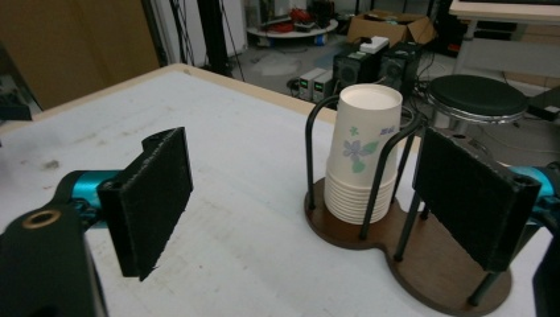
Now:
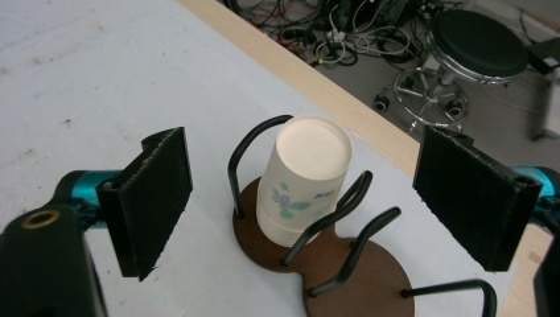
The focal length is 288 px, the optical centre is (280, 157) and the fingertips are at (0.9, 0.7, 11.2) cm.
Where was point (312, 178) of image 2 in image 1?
[378, 109]
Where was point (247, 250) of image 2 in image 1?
[324, 233]
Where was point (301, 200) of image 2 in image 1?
[370, 140]
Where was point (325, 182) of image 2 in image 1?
[387, 113]
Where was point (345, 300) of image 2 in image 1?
[433, 261]
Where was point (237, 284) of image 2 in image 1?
[321, 264]
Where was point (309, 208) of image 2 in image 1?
[377, 149]
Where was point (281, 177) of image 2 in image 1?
[350, 123]
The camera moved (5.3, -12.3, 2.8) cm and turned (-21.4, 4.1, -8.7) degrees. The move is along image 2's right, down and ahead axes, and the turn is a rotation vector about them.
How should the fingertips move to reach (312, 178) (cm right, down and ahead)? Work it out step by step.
In image 1: (378, 109)
Lens distortion: small
Without the rotation = (378, 109) rotated by (21.4, -4.1, 8.7) degrees = (382, 5)
Shift in y = 5 - 178 = -173 px
Pixels from centre = 5 - 157 = -152 px
Depth = (focal length * move down - pixels from centre * move ahead) / shift = (288 * (-12.3) - (-152) * 2.8) / (-173) = (-3542.4 - (-425.6)) / (-173) = -3116.8 / (-173) = 18.0 cm
Right of the camera = (x - centre x) * depth / focal length = (312 - 280) * 18.0 / 288 = 2.0 cm
Down from the camera = (y - centre y) * depth / focal length = (178 - 157) * 18.0 / 288 = 1.3 cm
From the fingertips = (right, down, depth) - fingertips = (2.0, 1.3, 18.0) - (0.9, 0.7, 11.2) = (1.1, 0.6, 6.8) cm
Would closing now pinch that exact spot? no
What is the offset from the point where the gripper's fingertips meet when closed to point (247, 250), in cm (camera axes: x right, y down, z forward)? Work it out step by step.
In image 1: (324, 233)
Lens distortion: small
Without the rotation = (324, 233) rotated by (21.4, -4.1, 8.7) degrees = (298, 128)
Shift in y = 128 - 250 = -122 px
Pixels from centre = 128 - 157 = -29 px
Depth = (focal length * move down - pixels from centre * move ahead) / shift = (288 * (-12.3) - (-29) * 2.8) / (-122) = (-3542.4 - (-81.2)) / (-122) = -3461.2 / (-122) = 28.4 cm
Right of the camera = (x - centre x) * depth / focal length = (247 - 280) * 28.4 / 288 = -3.3 cm
Down from the camera = (y - centre y) * depth / focal length = (250 - 157) * 28.4 / 288 = 9.2 cm
From the fingertips = (right, down, depth) - fingertips = (-3.3, 9.2, 28.4) - (0.9, 0.7, 11.2) = (-4.2, 8.5, 17.2) cm
Would closing now pinch that exact spot? no
